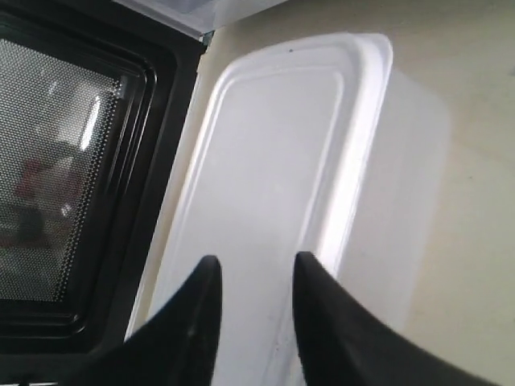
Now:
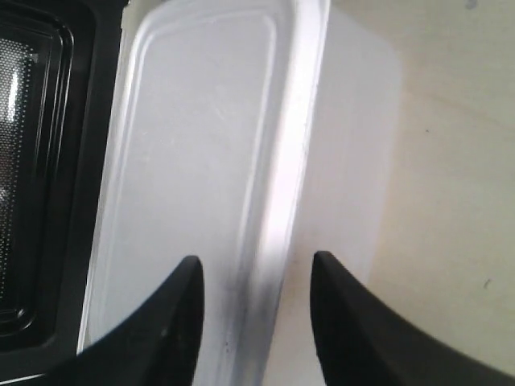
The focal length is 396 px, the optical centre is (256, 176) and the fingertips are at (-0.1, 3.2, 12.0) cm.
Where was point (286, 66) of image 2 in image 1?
[350, 113]
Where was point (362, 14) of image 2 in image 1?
[419, 74]
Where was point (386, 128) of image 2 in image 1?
[433, 173]
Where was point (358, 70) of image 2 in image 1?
[412, 121]
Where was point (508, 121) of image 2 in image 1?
out of view
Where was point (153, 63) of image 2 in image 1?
[230, 104]
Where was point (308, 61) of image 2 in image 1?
[370, 109]
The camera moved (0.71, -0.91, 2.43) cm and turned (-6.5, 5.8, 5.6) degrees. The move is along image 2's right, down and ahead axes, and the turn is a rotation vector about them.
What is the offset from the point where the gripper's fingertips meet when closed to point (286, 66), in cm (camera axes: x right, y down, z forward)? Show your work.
In image 1: (350, 113)
Lens distortion: small
Without the rotation = (350, 113) rotated by (6.5, -5.8, -5.6) degrees = (302, 60)
Disparity in x = 302 - 286 = 16 px
Pixels from centre = 302 - 256 = 46 px
Depth = (focal length × move right - pixels from centre × move ahead) / disparity = (396 × 0.71 - 46 × 2.43) / 16 = (281.16 - 111.78) / 16 = 169.38 / 16 = 10.6 cm
Right of the camera = (x - centre x) × depth / focal length = (286 - 256) × 10.6 / 396 = 0.8 cm
Down from the camera = (y - centre y) × depth / focal length = (66 - 176) × 10.6 / 396 = -2.9 cm
From the fingertips = (right, down, depth) - fingertips = (0.8, -2.9, 10.6) - (-0.1, 3.2, 12.0) = (0.9, -6.1, -1.4) cm
Is that point where the fingertips would close? no
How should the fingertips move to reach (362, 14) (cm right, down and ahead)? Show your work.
In image 1: (419, 74)
Lens distortion: small
Without the rotation = (419, 74) rotated by (6.5, -5.8, -5.6) degrees = (366, 15)
Disparity in x = 366 - 362 = 4 px, too small to triangulate
Depth by eye ≈ 17.7 cm
Right of the camera = (x - centre x) × depth / focal length = (362 - 256) × 17.7 / 396 = 4.7 cm
Down from the camera = (y - centre y) × depth / focal length = (14 - 176) × 17.7 / 396 = -7.2 cm
From the fingertips = (right, down, depth) - fingertips = (4.7, -7.2, 17.7) - (-0.1, 3.2, 12.0) = (4.8, -10.4, 5.7) cm
Is that point where the fingertips would close? no
